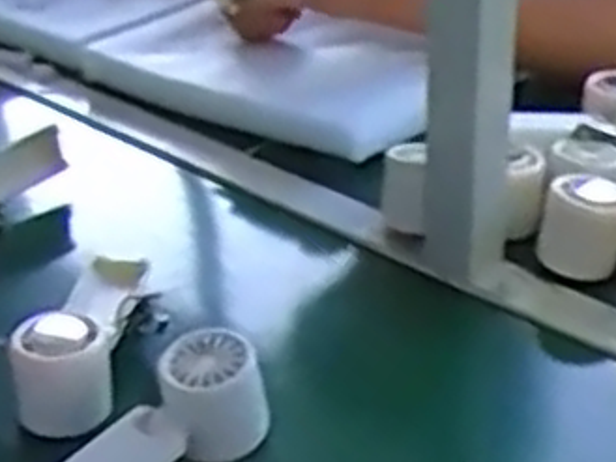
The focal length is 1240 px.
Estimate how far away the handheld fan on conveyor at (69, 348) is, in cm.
78.1
